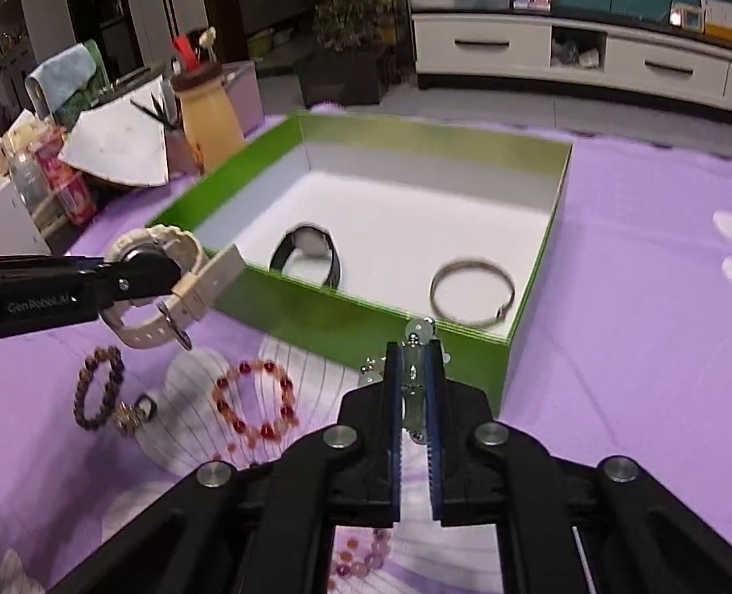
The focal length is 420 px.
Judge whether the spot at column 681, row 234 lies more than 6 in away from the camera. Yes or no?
yes
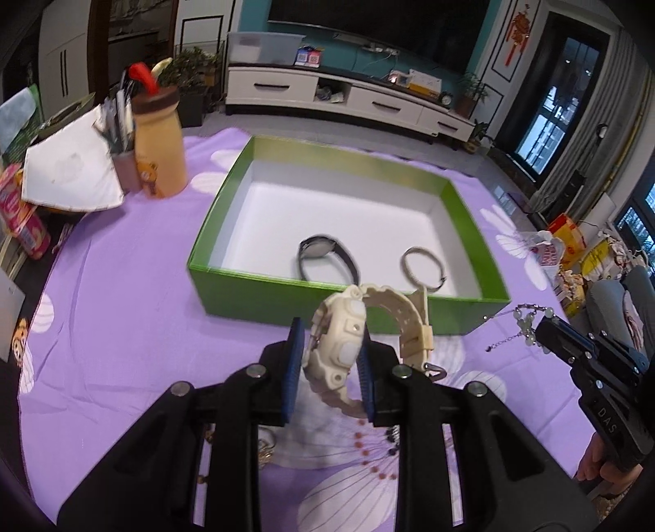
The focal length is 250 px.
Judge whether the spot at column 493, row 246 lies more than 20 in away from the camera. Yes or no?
no
